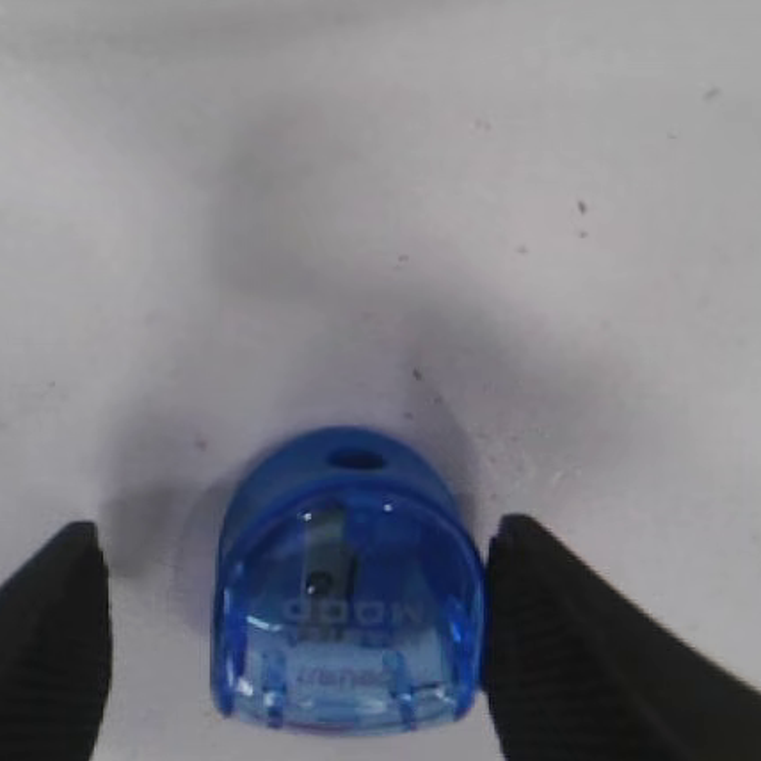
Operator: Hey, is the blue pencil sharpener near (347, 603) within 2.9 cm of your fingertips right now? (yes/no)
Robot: Yes
